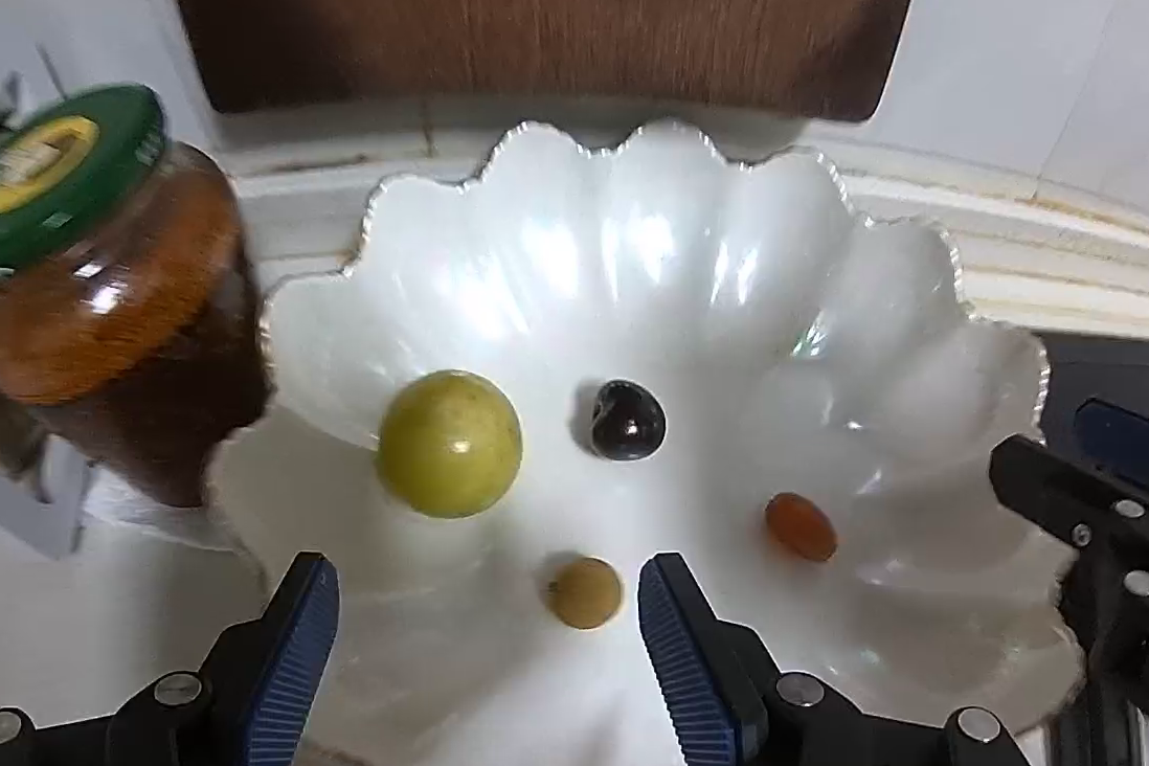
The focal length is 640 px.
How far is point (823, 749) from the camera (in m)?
0.06
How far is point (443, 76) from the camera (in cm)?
21.5
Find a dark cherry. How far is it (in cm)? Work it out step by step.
Location: (628, 417)
Opposite edges: (627, 380), (627, 460)
Size in the image = 460 - 380 = 80 px
True size ≈ 2.8 cm
Depth = focal length * true size / size in the image = 640 * 2.8 / 80 = 22.4 cm
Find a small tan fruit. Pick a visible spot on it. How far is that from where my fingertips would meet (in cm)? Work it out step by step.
Where the fingertips would meet: pixel (485, 568), depth ≈ 13.1 cm
Small tan fruit: pixel (585, 592), depth ≈ 19.6 cm
Ahead = object depth - fingertip depth = 19.6 - 13.1 = 6.5 cm
Right of the fingertips ≈ 3.1 cm
Down from the fingertips ≈ 2.6 cm
Total distance = sqrt(ahead^2 + right^2 + down^2) = sqrt(6.5^2 + 3.1^2 + 2.6^2) = 7.7 cm
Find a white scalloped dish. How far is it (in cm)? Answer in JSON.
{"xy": [704, 255], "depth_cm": 26.6}
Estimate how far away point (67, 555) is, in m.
0.23
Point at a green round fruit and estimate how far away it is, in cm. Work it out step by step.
Location: (449, 443)
Opposite edges: (423, 514), (478, 376)
Size in the image = sqrt((478 - 423)^2 + (514 - 376)^2) = 149 px
True size ≈ 4.8 cm
Depth = focal length * true size / size in the image = 640 * 4.8 / 149 = 20.6 cm
